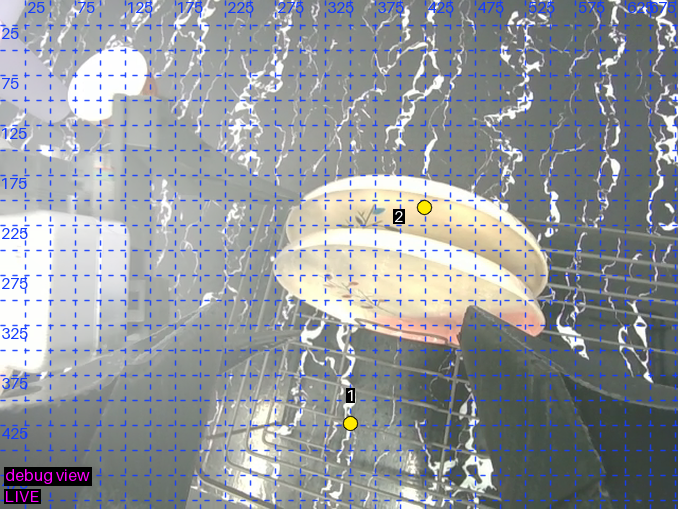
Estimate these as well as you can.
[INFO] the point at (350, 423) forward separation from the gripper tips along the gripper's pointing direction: 2.4 in.
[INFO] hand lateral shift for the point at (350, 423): Right by 0.4 in.
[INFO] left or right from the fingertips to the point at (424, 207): Right.
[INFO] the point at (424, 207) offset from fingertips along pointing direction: 4.7 in.
